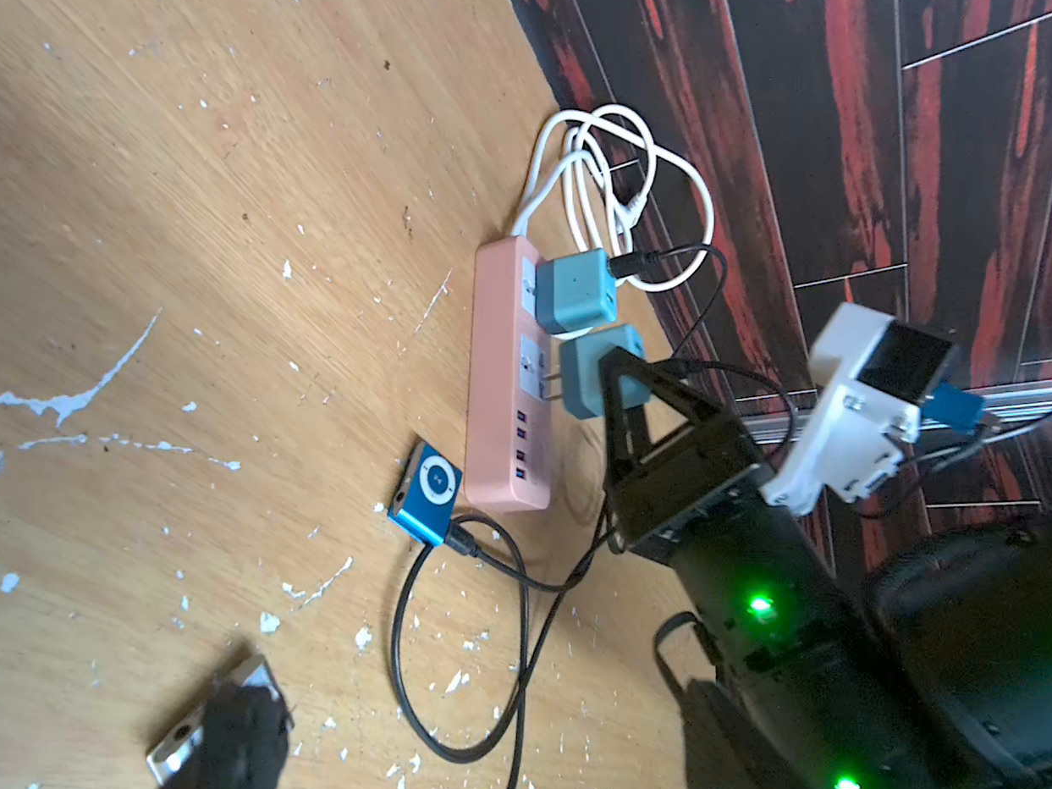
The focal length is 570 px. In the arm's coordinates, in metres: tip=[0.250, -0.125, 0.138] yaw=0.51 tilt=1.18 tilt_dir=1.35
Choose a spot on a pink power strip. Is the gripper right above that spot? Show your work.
Pink power strip: pixel (504, 467)
Going straight down, the gripper lands at: (82, 654)
Offset right in the picture ≈ 0.179 m
Offset up in the picture ≈ 0.070 m
Picture right, in the arm's axes = (cos(yaw), sin(yaw)) = (cos(0.51), sin(0.51)) = (0.873, 0.488)
Picture up, in the arm's axes = (-sin(yaw), cos(yaw)) = (-0.488, 0.873)
Move = offset right × picture right + offset up × picture up = 0.179 × (0.873, 0.488) + 0.070 × (-0.488, 0.873) = (0.122, 0.148) m
Target = tip + move = (0.250, -0.125) + (0.122, 0.148) = (0.372, 0.023) m
Distance to move = √(0.122² + 0.148²) = 0.192 m
Lined up (within 0.02 m)? 0.192 ≥ 0.02, so no
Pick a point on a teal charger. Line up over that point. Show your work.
Teal charger: pixel (578, 301)
Going straight down, the gripper lands at: (82, 654)
Offset right in the picture ≈ 0.204 m
Offset up in the picture ≈ 0.162 m
Picture right, in the arm's axes = (cos(yaw), sin(yaw)) = (cos(0.51), sin(0.51)) = (0.873, 0.488)
Picture up, in the arm's axes = (-sin(yaw), cos(yaw)) = (-0.488, 0.873)
Move = offset right × picture right + offset up × picture up = 0.204 × (0.873, 0.488) + 0.162 × (-0.488, 0.873) = (0.099, 0.241) m
Target = tip + move = (0.250, -0.125) + (0.099, 0.241) = (0.349, 0.116) m
Distance to move = √(0.099² + 0.241²) = 0.261 m
Lined up before moving (within 0.02 m)? 0.261 ≥ 0.02, so no
